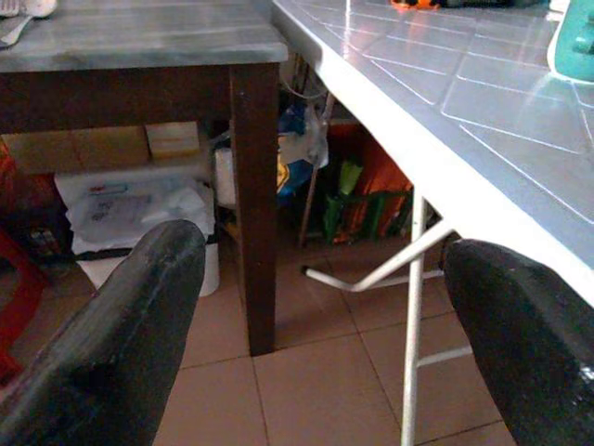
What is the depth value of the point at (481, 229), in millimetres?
216

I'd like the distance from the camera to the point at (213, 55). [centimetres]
40.2

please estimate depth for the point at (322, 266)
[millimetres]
1109

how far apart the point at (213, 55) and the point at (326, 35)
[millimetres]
153

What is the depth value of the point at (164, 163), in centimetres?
96.0

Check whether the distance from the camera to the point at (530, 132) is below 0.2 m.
no

